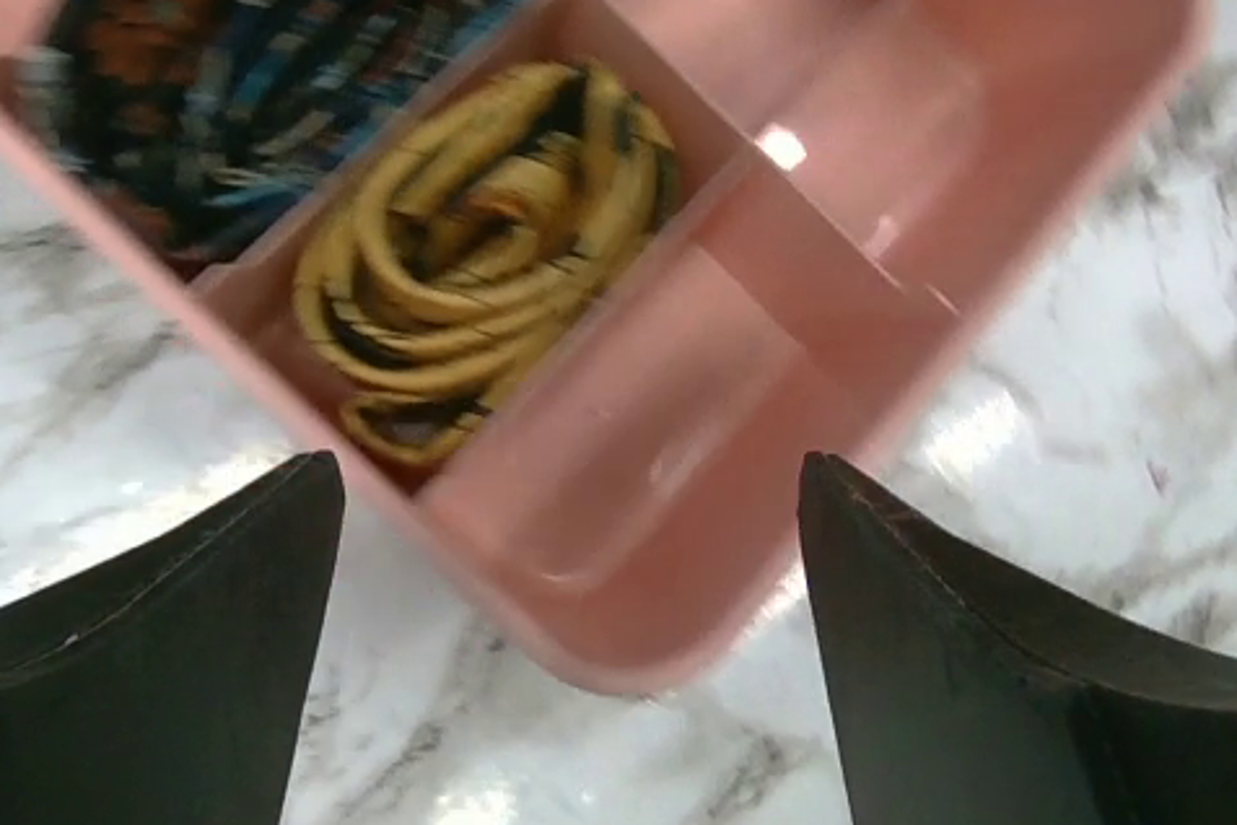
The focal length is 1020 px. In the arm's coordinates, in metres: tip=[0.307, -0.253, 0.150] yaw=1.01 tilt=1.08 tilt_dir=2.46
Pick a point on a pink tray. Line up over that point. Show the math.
Pink tray: at (895, 118)
Spot straight below the gripper: (472, 513)
Error right in the image: about 0.130 m
Error up in the image: about 0.125 m
Image right, in the arm's axes = (cos(yaw), sin(yaw)) = (cos(1.01), sin(1.01)) = (0.532, 0.847)
Image up, in the arm's axes = (-sin(yaw), cos(yaw)) = (-0.847, 0.532)
Move = error right * image right + error up * image up = 0.130 * (0.532, 0.847) + 0.125 * (-0.847, 0.532) = (-0.037, 0.177) m
New position = tip + move = (0.307, -0.253) + (-0.037, 0.177) = (0.270, -0.076) m
Distance to move = sqrt((-0.037)^2 + 0.177^2) = 0.181 m
Lined up before moving (within 0.02 m)? 0.181 >= 0.02, so no
